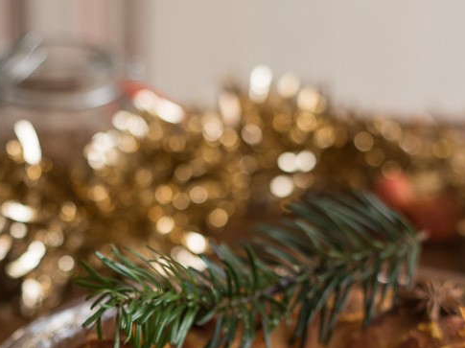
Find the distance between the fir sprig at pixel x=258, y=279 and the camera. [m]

0.718 m.

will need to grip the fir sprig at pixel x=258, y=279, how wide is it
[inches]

1.7 in.

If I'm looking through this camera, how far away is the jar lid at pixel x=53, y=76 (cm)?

97.6 cm.

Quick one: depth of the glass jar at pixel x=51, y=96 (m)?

0.931 m.

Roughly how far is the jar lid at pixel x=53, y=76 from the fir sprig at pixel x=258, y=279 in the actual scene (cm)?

30.8 cm.

